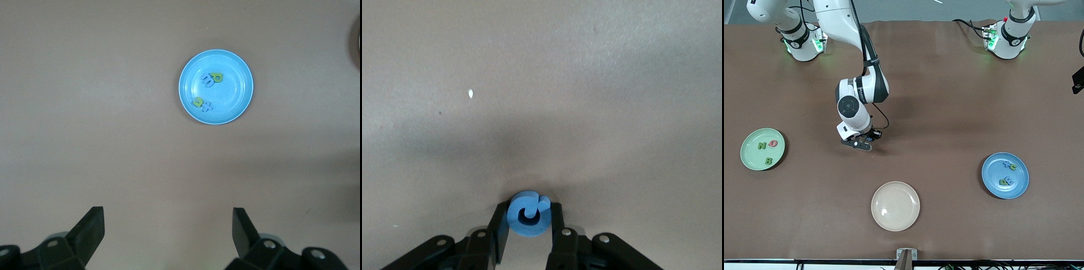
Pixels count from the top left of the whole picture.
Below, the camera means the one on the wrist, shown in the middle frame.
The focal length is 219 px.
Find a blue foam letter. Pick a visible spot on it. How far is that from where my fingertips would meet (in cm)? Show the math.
Where the fingertips would meet: at (529, 215), depth ~ 16.4 cm
Blue foam letter: at (528, 215), depth ~ 15.2 cm
Forward = object depth - fingertip depth = 15.2 - 16.4 = -1.2 cm
Right of the fingertips ~ 0.0 cm
Down from the fingertips ~ -0.4 cm
Distance = sqrt(forward**2 + right**2 + down**2) = sqrt((-1.2)**2 + 0.0**2 + (-0.4)**2) = 1.3 cm
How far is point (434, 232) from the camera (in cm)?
16.9
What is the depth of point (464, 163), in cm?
15.7
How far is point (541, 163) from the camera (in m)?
0.155
